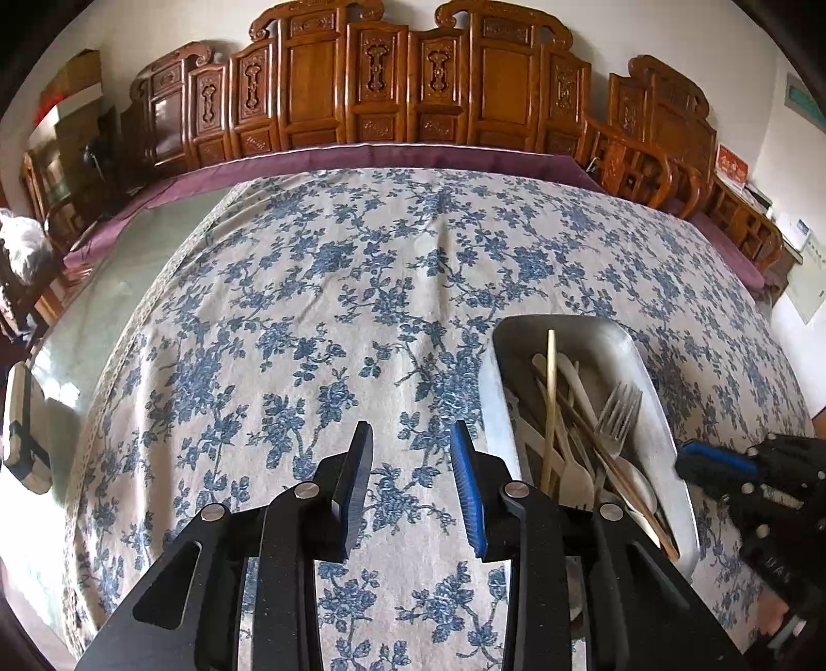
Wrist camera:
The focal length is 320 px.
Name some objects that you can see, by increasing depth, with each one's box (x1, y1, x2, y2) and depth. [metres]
wooden chopstick: [557, 394, 680, 561]; 0.161 m
metal spoon: [614, 457, 658, 514]; 0.164 m
wooden chopstick: [540, 330, 557, 494]; 0.172 m
metal fork: [595, 383, 642, 458]; 0.193 m
metal tray: [478, 315, 699, 578]; 0.227 m
floral tablecloth: [65, 169, 812, 671]; 0.285 m

